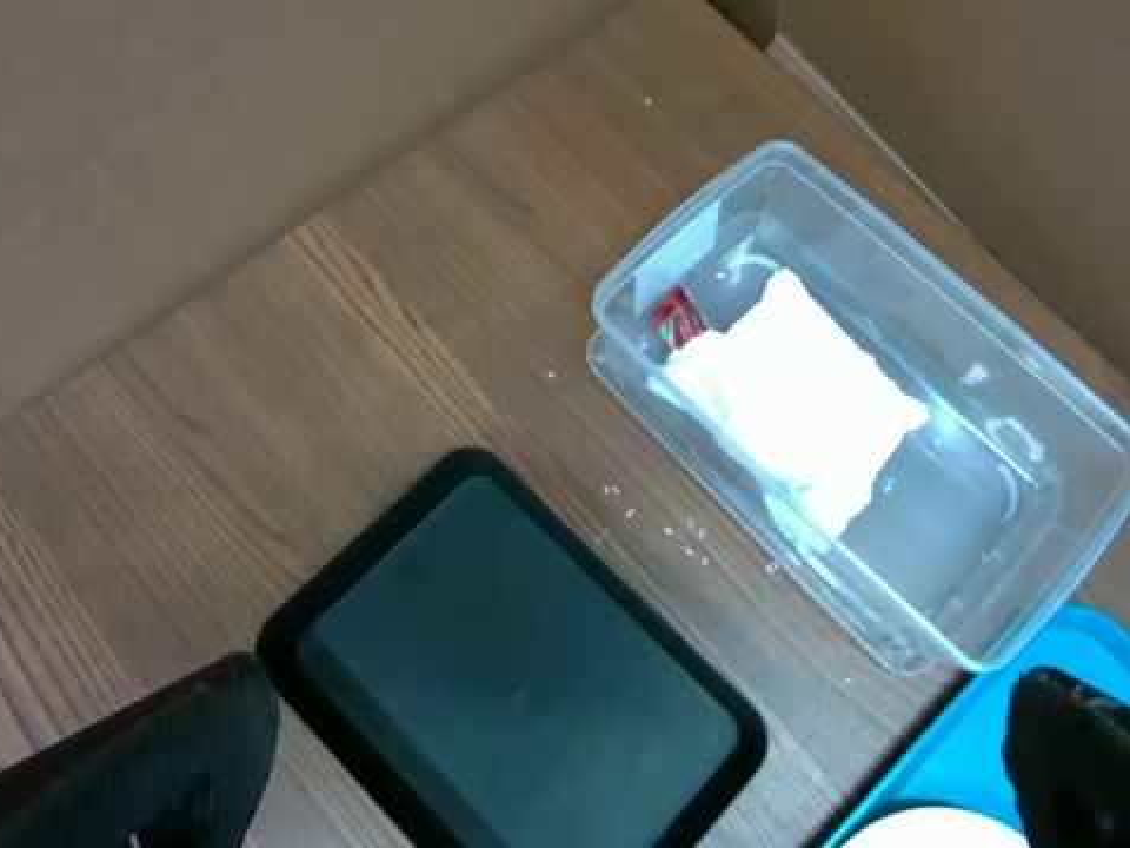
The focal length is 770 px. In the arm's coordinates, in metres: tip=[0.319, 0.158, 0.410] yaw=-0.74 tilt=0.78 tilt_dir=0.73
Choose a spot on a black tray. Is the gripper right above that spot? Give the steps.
Black tray: pixel (504, 693)
Spot straight below the gripper: (576, 683)
Error right in the image ~ -0.044 m
Error up in the image ~ -0.006 m
Image right, in the arm's axes = (cos(yaw), sin(yaw)) = (cos(-0.74), sin(-0.74)) = (0.738, -0.674)
Image up, in the arm's axes = (-sin(yaw), cos(yaw)) = (0.674, 0.738)
Move = error right * image right + error up * image up = -0.044 * (0.738, -0.674) + (-0.006) * (0.674, 0.738) = (-0.037, 0.025) m
New position = tip + move = (0.319, 0.158) + (-0.037, 0.025) = (0.282, 0.183) m
Length of the move = sqrt((-0.037)**2 + 0.025**2) = 0.045 m
Lined up (within 0.02 m)? 0.045 >= 0.02, so no
